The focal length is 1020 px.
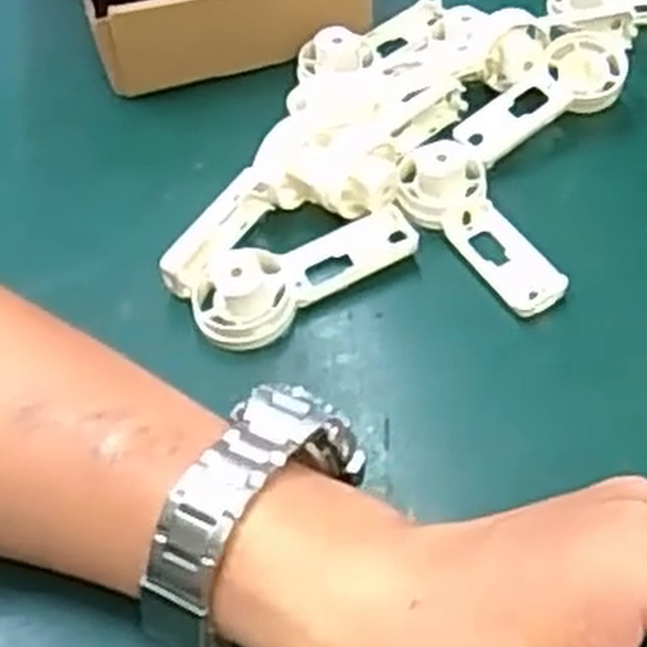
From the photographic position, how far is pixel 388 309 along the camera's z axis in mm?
428

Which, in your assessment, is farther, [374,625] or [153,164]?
[153,164]

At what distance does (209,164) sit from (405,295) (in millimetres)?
117

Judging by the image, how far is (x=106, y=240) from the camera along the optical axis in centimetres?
46.6

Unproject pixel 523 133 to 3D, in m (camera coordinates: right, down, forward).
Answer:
(0.092, -0.087, 0.460)

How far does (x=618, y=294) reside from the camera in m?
0.417

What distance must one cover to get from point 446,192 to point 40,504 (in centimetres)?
20.2

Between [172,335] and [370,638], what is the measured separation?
187 mm

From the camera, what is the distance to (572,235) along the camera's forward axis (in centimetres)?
43.3

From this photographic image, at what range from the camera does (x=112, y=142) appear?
0.498 m

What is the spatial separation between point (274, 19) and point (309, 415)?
0.229 metres

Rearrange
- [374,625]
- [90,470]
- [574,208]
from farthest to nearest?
[574,208] > [90,470] > [374,625]

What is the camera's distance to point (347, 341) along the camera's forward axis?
0.426m

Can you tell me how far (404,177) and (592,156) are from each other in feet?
0.305

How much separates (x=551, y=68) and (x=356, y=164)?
0.380ft

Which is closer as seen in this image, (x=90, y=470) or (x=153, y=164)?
(x=90, y=470)

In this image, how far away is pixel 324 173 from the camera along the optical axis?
0.436 meters

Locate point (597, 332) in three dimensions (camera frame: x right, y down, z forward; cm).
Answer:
(11.1, 0.4, 41.2)

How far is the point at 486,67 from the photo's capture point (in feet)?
1.580

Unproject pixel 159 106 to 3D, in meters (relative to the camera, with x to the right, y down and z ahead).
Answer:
(-0.080, -0.107, 0.505)

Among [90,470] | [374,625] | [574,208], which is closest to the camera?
[374,625]

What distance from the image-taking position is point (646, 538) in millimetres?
260

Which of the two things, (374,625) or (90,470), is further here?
(90,470)
